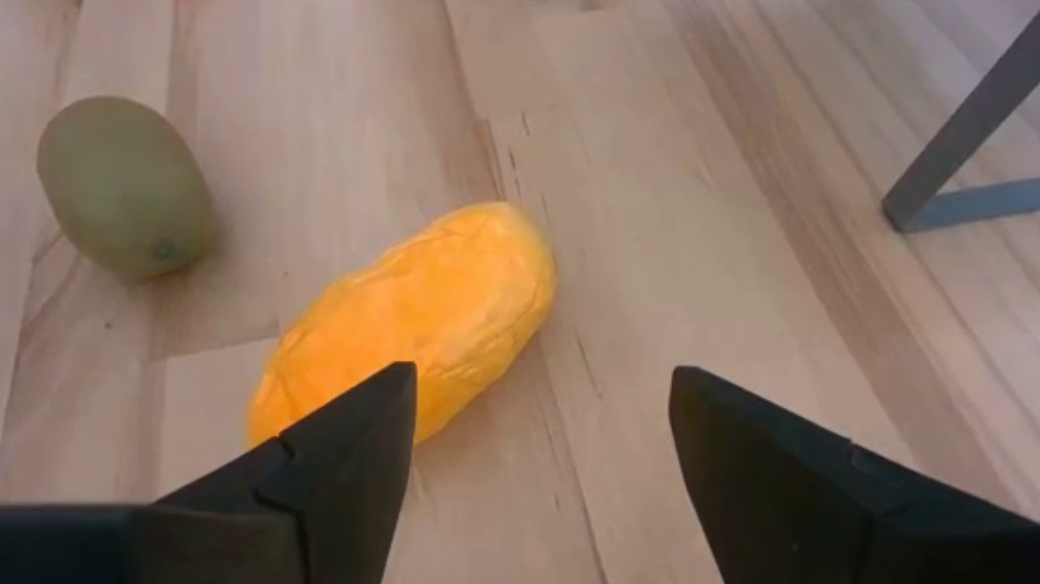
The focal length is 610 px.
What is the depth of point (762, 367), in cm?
21.8
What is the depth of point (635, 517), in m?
0.191
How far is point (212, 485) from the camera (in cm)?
6.3
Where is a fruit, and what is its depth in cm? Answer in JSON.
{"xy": [118, 173], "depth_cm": 19.9}
